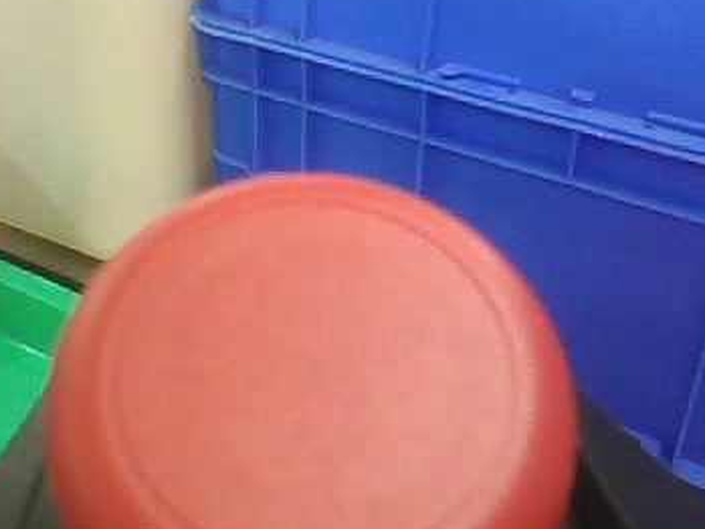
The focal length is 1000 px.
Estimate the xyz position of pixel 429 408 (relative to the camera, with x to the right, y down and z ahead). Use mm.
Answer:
(6, 10, 75)

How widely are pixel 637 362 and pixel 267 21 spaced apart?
232mm

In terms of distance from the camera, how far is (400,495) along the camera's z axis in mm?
71

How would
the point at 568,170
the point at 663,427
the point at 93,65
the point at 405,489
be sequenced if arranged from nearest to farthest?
the point at 405,489 → the point at 568,170 → the point at 663,427 → the point at 93,65

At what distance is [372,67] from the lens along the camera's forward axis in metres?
0.447

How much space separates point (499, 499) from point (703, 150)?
348 millimetres

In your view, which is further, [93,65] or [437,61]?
[93,65]

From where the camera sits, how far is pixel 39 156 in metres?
0.558

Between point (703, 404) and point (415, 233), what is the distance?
0.402 metres

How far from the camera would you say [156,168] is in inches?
21.59

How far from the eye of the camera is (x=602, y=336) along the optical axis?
462mm

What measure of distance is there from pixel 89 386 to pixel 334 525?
2.0 cm

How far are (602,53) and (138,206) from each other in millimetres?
279

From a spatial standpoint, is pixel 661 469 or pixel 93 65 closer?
pixel 661 469

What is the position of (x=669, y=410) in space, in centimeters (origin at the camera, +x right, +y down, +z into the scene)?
(14.0, 6.4, 46.3)

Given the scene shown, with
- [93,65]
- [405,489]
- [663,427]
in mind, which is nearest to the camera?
[405,489]

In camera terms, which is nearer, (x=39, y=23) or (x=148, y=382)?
(x=148, y=382)

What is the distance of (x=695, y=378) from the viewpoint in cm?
44.4

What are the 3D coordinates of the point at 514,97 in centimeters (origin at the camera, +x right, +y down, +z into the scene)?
(6.8, -7.0, 42.1)

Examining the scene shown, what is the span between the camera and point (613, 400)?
18.77 inches

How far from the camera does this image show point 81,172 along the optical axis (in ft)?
1.807

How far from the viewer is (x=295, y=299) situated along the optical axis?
78 millimetres

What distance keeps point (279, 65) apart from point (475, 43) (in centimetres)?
10.3
